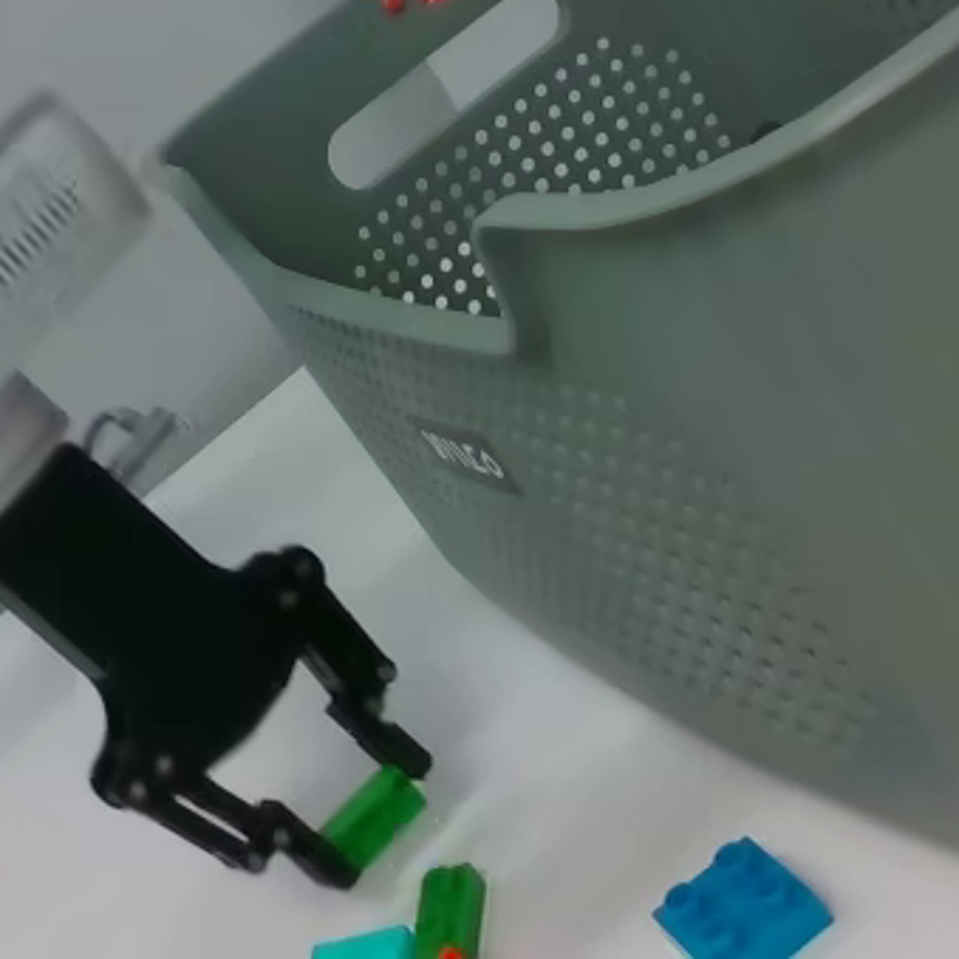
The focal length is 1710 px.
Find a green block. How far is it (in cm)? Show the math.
Position in the image: (372, 813)
Edge pixels: (340, 853), (409, 778)
Apparent size = √((409 − 340)² + (853 − 778)²) = 102 px
Actual size ≈ 3.0 cm
Distance from the camera = focal length × actual size / apparent size = 1710 × 3.0 / 102 = 50.3 cm
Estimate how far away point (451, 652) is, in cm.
58.5
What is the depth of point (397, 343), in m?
0.45
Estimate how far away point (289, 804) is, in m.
0.57
